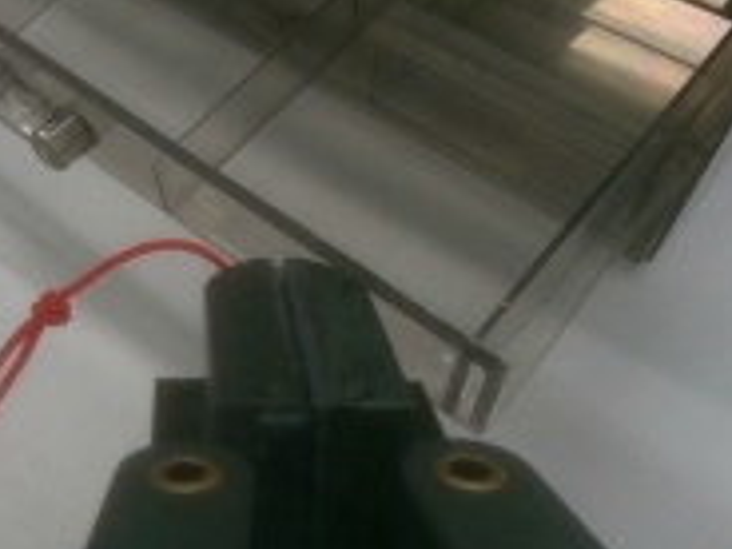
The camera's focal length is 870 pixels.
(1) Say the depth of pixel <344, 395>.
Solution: Depth: 0.082 m.
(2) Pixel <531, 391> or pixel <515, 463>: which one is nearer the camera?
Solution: That's pixel <515, 463>.
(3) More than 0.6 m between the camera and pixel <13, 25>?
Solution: no
